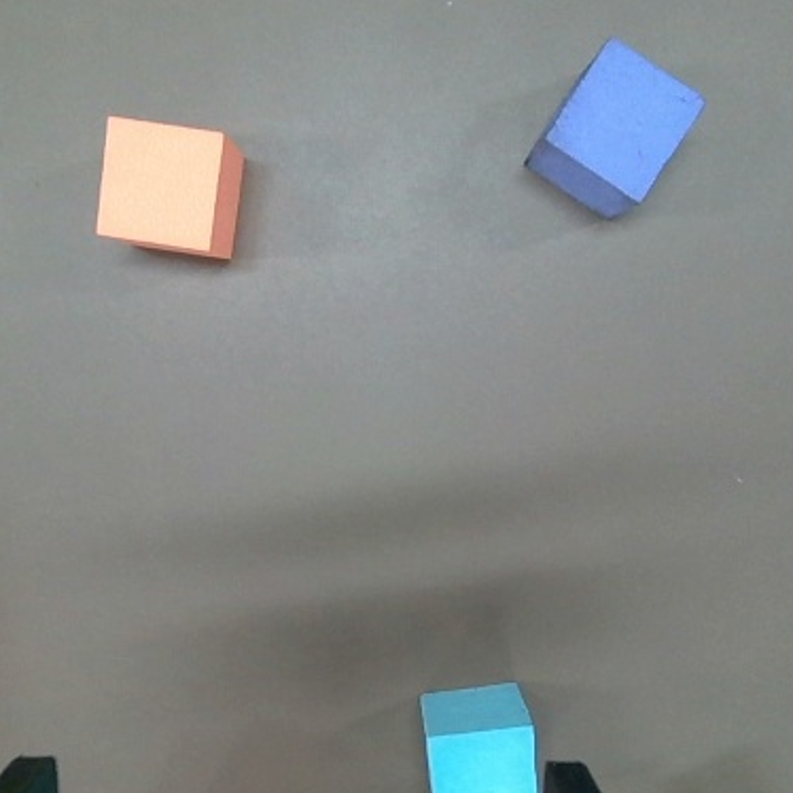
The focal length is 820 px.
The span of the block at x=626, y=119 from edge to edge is 59 mm.
